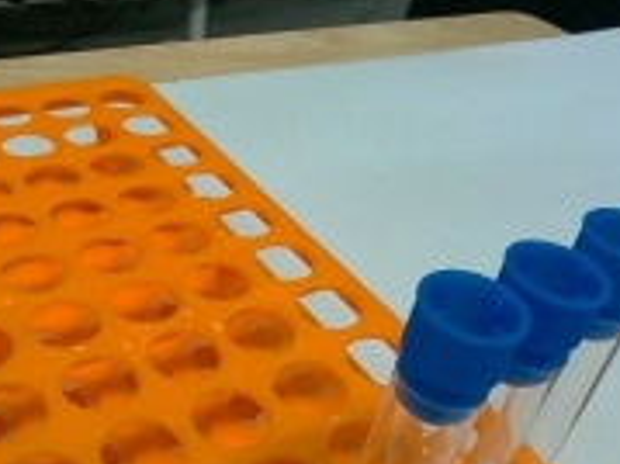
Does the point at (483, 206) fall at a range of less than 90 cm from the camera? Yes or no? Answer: yes
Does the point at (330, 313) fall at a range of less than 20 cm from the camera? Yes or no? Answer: no
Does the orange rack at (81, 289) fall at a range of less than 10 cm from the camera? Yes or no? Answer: no
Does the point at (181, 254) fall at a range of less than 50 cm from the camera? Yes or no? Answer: yes
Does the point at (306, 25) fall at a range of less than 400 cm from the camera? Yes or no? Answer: yes
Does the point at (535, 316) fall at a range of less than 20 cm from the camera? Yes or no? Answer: yes
